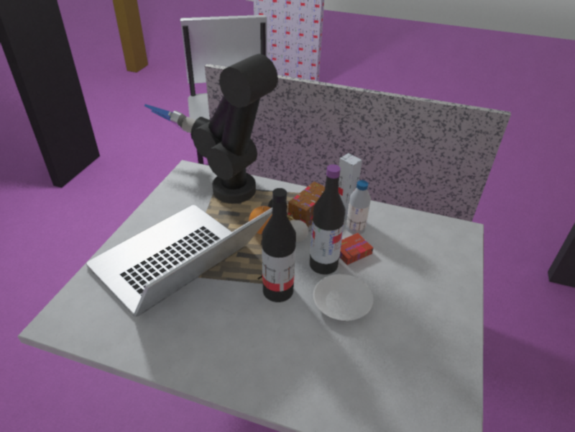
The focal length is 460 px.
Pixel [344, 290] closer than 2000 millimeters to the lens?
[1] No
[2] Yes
[2] Yes
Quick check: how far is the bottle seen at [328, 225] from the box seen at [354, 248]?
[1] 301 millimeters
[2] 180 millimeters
[2] 180 millimeters
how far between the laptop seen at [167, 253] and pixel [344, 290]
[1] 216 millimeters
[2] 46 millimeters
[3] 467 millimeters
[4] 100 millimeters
[3] 467 millimeters
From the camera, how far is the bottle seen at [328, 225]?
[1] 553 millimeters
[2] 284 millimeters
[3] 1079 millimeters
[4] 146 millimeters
[3] 1079 millimeters
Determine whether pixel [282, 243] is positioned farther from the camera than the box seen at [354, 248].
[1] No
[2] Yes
[1] No
